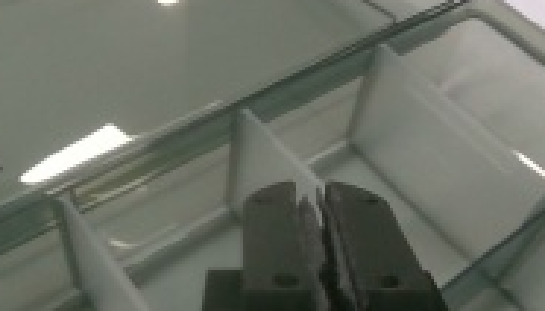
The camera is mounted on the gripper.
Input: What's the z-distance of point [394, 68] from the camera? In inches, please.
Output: Close to 7.1in.
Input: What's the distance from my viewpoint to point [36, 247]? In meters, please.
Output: Point [36, 247] sits about 0.169m away.
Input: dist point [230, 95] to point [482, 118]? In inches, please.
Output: Best guess: 3.5in.
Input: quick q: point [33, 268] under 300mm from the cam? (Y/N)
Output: Y
